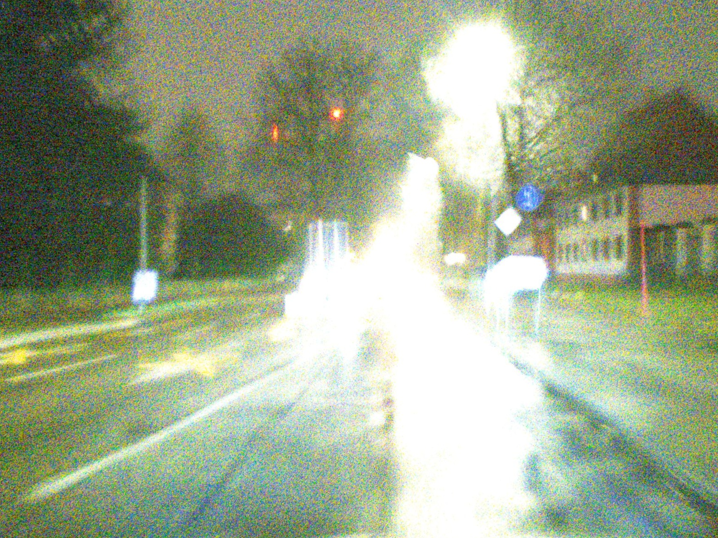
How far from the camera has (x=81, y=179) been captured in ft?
98.3

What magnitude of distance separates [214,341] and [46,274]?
17.8 meters

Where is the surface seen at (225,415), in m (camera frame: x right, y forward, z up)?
(-1.45, 8.01, -1.51)

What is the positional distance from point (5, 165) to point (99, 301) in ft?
18.7

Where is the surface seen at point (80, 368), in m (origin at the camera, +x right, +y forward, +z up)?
(-4.14, 11.07, -1.42)

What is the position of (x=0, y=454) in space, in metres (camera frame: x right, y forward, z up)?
(-2.98, 6.22, -1.47)

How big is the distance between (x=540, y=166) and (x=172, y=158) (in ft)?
132

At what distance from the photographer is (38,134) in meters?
31.5

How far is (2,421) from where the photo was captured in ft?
24.3

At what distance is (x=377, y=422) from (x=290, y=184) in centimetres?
3501

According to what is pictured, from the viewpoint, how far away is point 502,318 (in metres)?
20.5

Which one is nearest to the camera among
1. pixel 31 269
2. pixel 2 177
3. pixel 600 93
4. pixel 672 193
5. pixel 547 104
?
pixel 600 93

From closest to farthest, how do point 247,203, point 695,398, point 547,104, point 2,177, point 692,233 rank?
point 695,398
point 547,104
point 2,177
point 692,233
point 247,203

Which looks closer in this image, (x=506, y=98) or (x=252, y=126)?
(x=506, y=98)

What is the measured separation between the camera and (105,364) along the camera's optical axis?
11.7m

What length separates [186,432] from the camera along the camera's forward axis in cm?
709

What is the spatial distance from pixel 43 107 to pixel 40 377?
22.4 m

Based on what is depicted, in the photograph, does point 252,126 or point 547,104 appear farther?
point 252,126

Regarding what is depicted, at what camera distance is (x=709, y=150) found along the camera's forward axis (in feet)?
160

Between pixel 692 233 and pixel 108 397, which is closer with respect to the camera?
pixel 108 397

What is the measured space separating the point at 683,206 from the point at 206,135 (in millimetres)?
34309

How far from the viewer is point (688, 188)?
156 feet

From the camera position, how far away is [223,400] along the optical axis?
872 centimetres
